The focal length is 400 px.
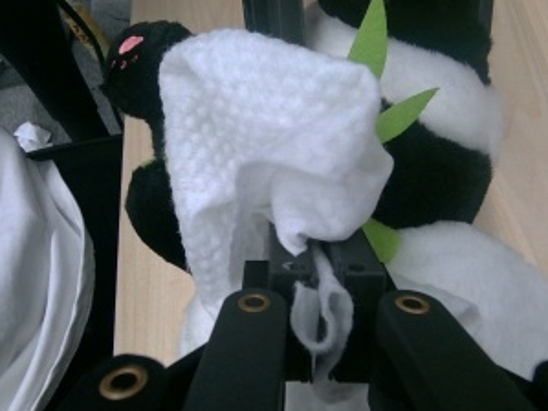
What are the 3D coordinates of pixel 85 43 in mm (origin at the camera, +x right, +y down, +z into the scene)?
(-560, -482, 1173)

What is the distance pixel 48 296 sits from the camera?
0.297m

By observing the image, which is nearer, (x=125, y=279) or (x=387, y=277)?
(x=387, y=277)

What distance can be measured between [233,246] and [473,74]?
0.116 m

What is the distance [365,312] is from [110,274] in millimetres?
328

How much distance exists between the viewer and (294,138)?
0.080m

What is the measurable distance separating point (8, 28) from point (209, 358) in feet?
1.469

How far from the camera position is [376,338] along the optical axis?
0.235 feet

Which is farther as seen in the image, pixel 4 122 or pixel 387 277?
pixel 4 122

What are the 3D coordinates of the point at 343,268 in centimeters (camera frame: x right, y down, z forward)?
(1.4, 1.2, 7.8)

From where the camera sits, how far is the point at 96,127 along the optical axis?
21.82 inches

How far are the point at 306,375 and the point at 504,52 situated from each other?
0.861 ft

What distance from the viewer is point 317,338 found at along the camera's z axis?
7.8 cm

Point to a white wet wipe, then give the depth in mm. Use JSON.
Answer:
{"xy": [266, 145], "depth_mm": 83}

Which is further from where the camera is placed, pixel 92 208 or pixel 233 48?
pixel 92 208

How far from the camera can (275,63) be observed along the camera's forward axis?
0.258 feet

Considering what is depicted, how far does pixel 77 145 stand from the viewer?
50.3 centimetres

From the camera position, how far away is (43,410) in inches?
11.42
